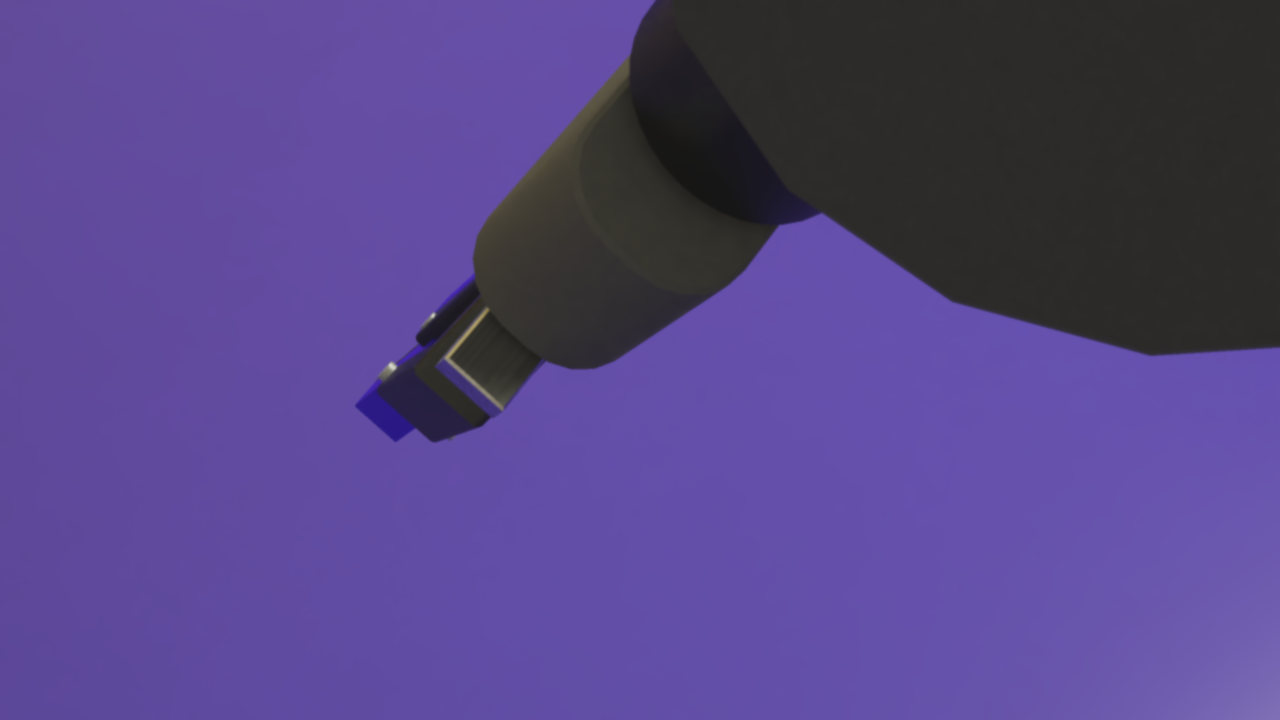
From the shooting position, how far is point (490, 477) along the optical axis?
0.769m

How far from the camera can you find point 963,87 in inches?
8.25

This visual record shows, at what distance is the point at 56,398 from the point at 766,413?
11.22 inches

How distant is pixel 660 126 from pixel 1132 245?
114 mm

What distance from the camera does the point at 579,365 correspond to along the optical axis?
0.355m

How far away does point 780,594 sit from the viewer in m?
0.732

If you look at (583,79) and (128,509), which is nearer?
(128,509)

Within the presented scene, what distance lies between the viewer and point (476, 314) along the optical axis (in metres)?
0.365

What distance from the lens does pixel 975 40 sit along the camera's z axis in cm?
20.5

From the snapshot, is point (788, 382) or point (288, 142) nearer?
point (788, 382)

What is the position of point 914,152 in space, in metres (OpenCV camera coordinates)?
(0.030, -0.023, 0.217)

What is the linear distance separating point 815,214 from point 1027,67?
0.123 m

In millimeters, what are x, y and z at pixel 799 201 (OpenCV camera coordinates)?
(25, -25, 315)

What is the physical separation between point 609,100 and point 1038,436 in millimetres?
503

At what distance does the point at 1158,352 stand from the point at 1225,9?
1.80 inches

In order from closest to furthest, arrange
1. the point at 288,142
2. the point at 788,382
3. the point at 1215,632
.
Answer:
the point at 1215,632 < the point at 788,382 < the point at 288,142

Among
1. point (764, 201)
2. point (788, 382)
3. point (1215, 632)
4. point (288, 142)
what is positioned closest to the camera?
point (764, 201)

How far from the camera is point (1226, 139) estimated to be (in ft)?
0.664

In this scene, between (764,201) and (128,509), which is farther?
(128,509)

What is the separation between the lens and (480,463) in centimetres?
77.4

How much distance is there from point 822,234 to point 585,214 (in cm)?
57.1

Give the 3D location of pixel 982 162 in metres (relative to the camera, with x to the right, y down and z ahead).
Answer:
(0.037, -0.021, 0.215)

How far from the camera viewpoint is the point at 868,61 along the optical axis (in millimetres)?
212
